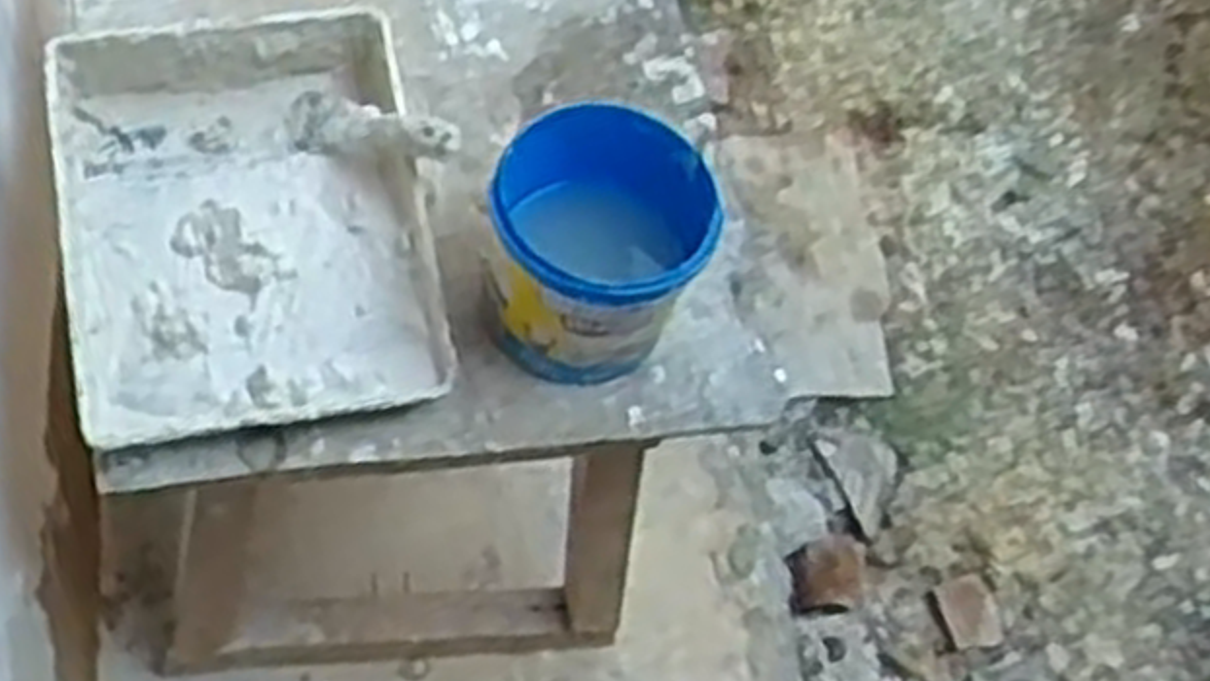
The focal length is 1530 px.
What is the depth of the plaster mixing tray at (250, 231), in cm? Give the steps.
Endpoints: (250, 23), (250, 429)
True size ≈ 32.5 cm
Apparent size = 429 - 23 = 406 px
Distance = focal length * true size / apparent size = 1530 * 32.5 / 406 = 122.5 cm
